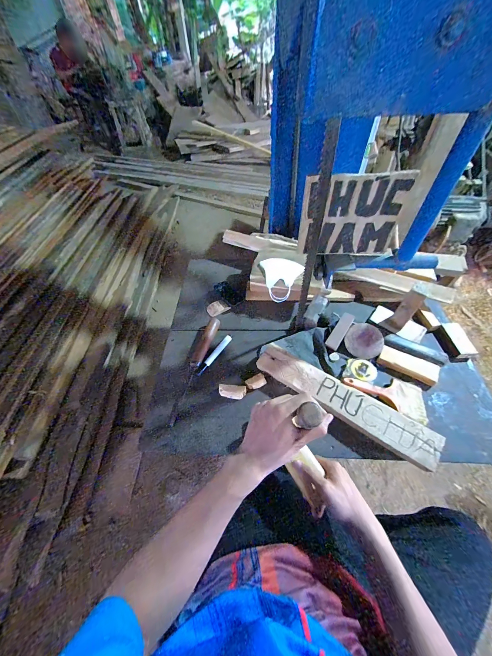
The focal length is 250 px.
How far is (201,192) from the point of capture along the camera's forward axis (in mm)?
2413

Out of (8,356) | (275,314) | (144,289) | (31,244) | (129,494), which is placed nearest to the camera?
(129,494)

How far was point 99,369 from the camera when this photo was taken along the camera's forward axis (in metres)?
1.255

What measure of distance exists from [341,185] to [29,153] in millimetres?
1988

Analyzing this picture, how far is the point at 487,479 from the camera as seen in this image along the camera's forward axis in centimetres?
108.1

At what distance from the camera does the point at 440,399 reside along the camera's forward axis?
56.4 centimetres

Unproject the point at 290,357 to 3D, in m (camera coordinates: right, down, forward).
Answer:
(0.107, 0.071, 0.597)

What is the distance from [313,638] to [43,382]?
1.230m

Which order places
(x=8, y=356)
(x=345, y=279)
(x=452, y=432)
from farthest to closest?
(x=8, y=356) > (x=345, y=279) > (x=452, y=432)

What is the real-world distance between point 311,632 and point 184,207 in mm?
2428

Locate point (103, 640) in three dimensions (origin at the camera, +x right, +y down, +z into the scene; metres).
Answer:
(-0.132, 0.288, 0.230)

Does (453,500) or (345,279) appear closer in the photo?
(345,279)

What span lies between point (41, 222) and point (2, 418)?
923 mm

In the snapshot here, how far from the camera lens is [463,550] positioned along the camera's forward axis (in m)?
0.542

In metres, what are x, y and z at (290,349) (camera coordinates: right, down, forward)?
(0.116, 0.056, 0.657)

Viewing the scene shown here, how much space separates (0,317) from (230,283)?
3.294ft

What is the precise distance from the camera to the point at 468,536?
544 millimetres

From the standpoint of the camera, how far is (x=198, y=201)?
2.282m

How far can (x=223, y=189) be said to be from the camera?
2.470m

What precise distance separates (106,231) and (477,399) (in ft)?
6.062

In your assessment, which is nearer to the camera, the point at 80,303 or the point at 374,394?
the point at 374,394

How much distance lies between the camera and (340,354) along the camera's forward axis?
0.632 m

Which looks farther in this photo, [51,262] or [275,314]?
[51,262]
